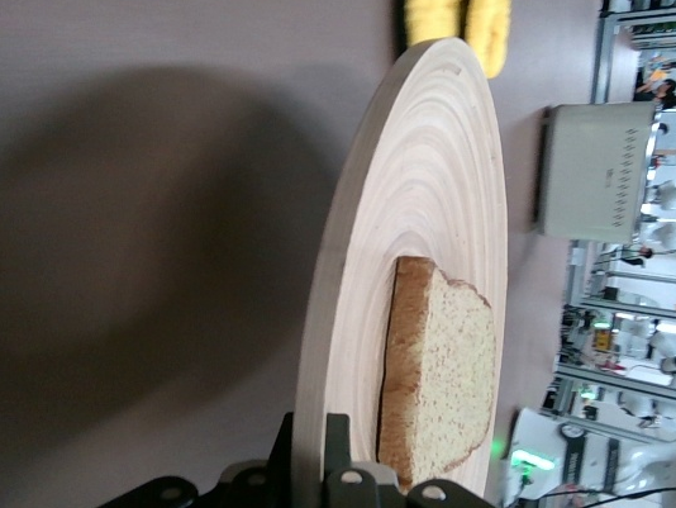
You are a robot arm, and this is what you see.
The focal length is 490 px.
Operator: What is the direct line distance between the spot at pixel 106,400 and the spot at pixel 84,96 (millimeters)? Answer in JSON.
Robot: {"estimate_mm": 114}
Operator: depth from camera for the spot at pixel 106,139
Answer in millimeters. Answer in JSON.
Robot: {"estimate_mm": 181}
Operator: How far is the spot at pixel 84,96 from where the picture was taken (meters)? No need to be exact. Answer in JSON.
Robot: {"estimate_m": 0.17}
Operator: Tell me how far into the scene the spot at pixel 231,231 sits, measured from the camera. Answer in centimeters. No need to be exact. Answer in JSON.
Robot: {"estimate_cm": 24}
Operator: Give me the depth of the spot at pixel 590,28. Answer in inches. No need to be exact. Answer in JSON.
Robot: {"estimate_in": 50}
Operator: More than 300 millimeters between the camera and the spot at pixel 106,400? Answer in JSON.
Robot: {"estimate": false}
